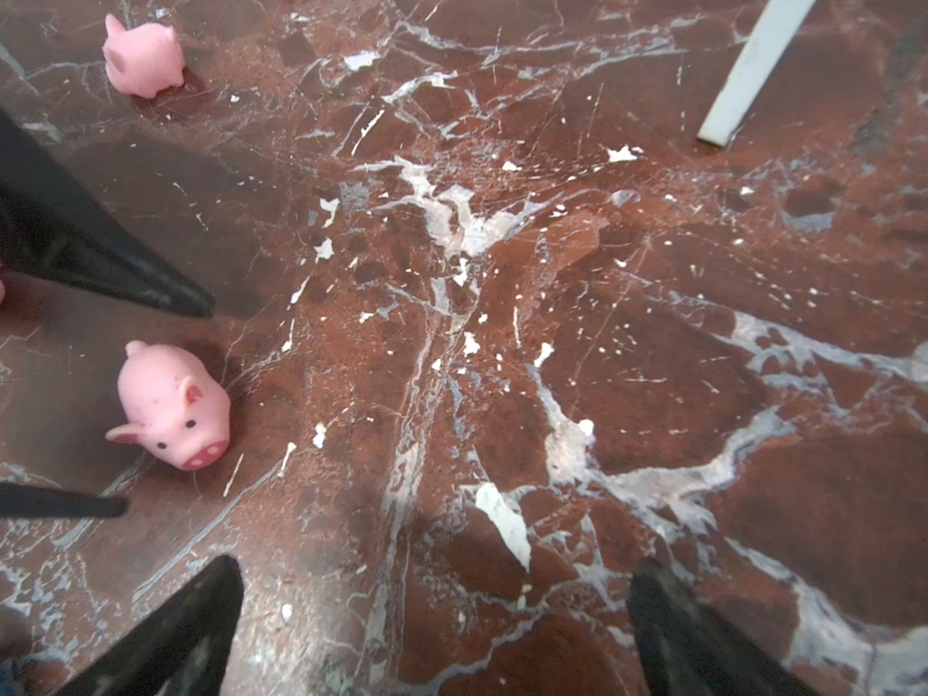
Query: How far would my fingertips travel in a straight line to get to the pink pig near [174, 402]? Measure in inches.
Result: 4.0
